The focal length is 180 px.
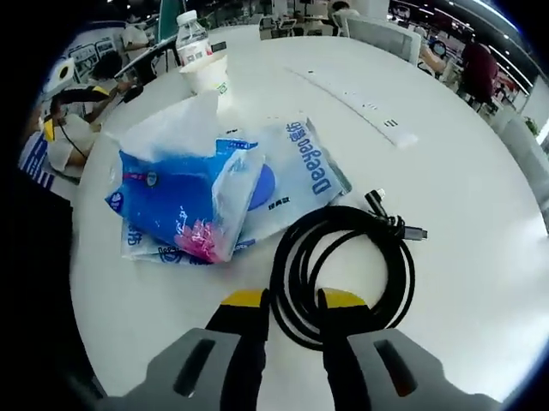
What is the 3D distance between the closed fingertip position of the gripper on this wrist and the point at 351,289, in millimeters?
41

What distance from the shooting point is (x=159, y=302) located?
0.414 feet

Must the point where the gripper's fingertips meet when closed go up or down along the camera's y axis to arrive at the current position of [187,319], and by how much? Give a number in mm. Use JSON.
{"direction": "down", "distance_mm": 44}

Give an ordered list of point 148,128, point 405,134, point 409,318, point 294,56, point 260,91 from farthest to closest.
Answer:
point 294,56 > point 260,91 > point 405,134 > point 409,318 > point 148,128

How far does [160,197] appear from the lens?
113 mm

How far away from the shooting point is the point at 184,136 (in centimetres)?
9.7

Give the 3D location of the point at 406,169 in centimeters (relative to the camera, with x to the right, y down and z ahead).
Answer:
(14.7, -5.1, 19.0)

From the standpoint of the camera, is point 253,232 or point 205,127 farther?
point 253,232

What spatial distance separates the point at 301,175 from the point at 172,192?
10.9cm

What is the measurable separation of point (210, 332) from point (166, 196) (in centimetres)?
9.9

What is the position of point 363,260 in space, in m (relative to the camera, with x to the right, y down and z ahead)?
(0.064, 0.044, 0.143)

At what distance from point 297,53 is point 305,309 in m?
0.626

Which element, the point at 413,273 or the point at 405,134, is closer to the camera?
the point at 413,273

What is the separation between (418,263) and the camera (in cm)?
13.9

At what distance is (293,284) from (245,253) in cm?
4.9

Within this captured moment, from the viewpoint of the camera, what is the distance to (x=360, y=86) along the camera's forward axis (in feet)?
0.951

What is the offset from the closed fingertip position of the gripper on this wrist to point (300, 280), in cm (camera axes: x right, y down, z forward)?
(-0.2, -0.2, 0.2)

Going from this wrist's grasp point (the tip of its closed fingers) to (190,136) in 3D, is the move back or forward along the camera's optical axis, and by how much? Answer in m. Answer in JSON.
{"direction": "back", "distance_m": 0.030}

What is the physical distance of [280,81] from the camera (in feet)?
0.959

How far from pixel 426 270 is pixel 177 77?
733 millimetres

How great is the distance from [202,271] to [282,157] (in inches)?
5.21

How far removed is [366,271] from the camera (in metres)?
0.139

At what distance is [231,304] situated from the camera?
89 mm

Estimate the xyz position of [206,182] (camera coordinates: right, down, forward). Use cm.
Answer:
(-5.4, -1.7, 11.0)

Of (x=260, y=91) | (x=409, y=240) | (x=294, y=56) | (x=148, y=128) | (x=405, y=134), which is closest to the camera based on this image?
(x=148, y=128)

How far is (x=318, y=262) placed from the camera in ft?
0.449

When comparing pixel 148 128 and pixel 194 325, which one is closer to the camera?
pixel 148 128
